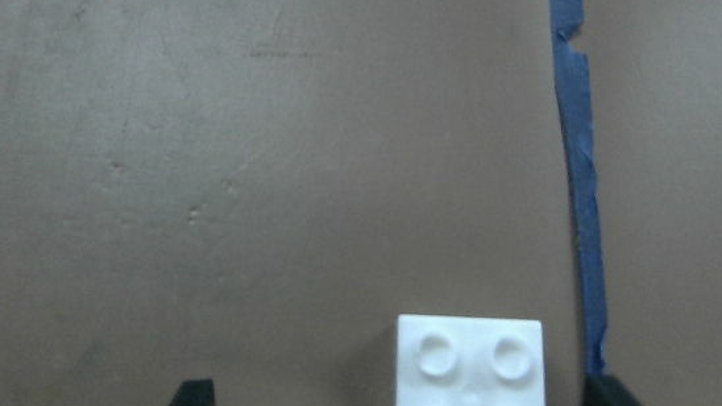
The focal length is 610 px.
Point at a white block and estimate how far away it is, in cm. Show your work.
Location: (469, 404)
Opposite edges: (397, 394), (544, 398)
Apparent span = sqrt((544 - 397)^2 + (398 - 394)^2) = 147 px
Physical span ≈ 3.1 cm
Depth = focal length * physical span / apparent span = 610 * 3.1 / 147 = 12.9 cm
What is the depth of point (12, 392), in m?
0.150
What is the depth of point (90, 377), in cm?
15.1
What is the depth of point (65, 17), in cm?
18.1
